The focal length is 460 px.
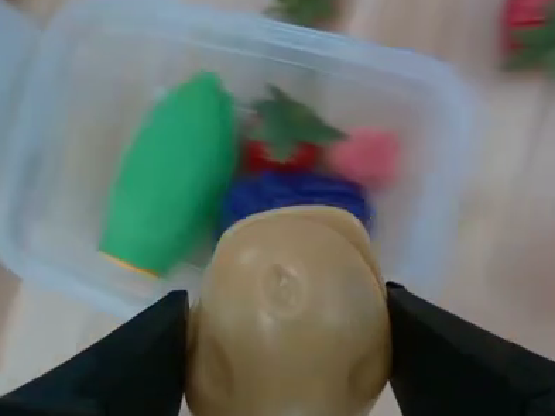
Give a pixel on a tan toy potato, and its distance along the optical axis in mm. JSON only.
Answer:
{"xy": [290, 340], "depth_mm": 85}

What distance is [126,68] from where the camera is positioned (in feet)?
0.781

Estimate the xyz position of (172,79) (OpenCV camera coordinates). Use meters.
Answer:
(-0.054, -0.066, 0.234)

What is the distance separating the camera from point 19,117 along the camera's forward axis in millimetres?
187

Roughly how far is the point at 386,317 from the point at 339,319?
0.014 m

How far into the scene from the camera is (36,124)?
18.8cm

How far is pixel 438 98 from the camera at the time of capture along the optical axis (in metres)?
0.213

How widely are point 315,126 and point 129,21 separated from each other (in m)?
0.126

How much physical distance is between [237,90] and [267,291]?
160 millimetres

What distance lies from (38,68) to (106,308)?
118mm

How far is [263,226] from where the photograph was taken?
9.7 centimetres

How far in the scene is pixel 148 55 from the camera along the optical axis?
0.237 m

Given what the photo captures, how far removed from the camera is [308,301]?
87mm

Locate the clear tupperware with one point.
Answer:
[404,75]

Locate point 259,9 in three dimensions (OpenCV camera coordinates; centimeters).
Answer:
(-1.0, -9.8, 23.1)

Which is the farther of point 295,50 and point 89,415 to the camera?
point 295,50

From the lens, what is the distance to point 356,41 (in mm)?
222

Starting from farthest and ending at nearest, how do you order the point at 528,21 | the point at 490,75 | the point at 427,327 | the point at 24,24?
the point at 24,24 > the point at 490,75 > the point at 528,21 > the point at 427,327

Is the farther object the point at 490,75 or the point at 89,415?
the point at 490,75
